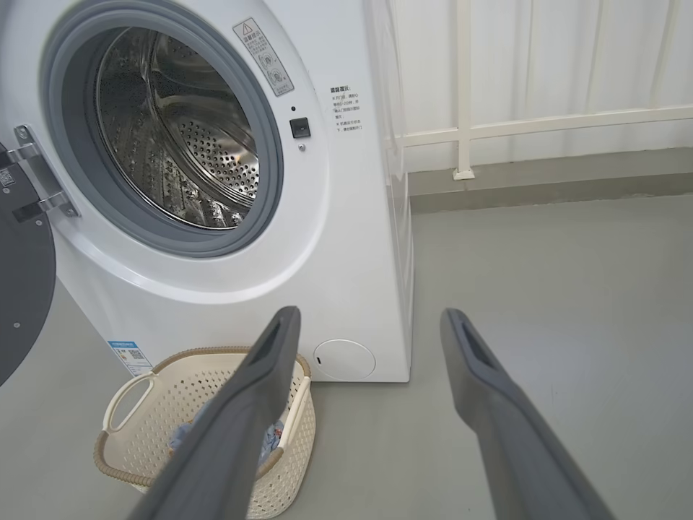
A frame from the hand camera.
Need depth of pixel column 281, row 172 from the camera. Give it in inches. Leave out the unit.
17.6
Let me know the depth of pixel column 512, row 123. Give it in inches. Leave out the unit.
42.0
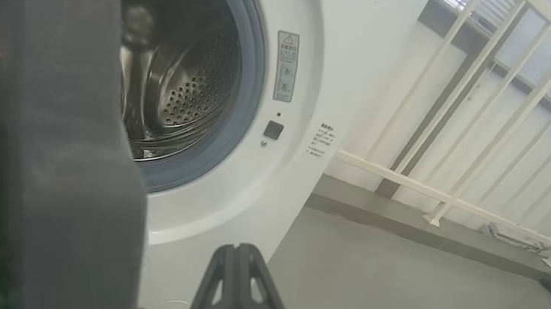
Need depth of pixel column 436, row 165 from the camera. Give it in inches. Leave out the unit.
67.2
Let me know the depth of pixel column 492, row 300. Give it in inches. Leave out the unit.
58.9
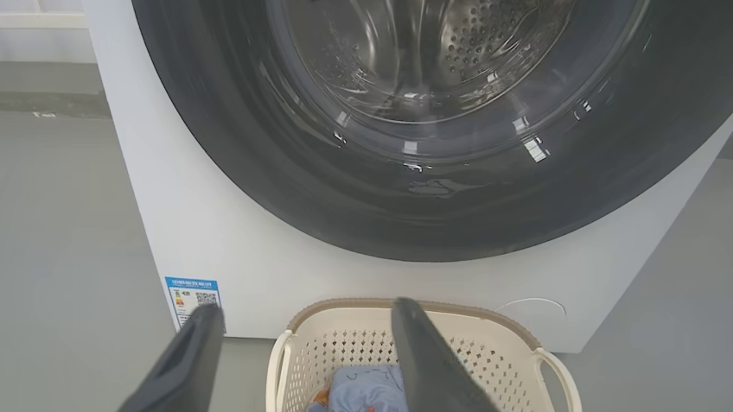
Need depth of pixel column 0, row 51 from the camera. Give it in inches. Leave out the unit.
43.4
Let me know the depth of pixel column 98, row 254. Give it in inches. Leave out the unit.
26.4
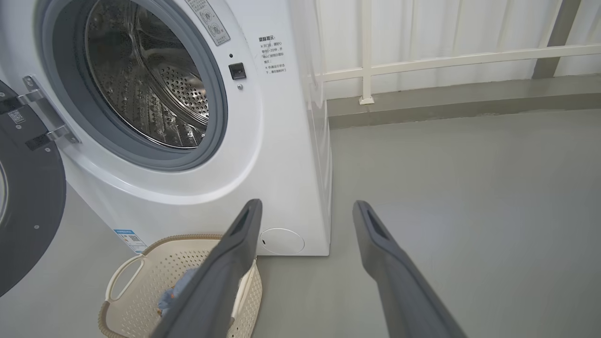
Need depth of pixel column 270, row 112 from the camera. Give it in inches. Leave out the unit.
13.6
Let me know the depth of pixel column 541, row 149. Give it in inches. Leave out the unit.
28.5
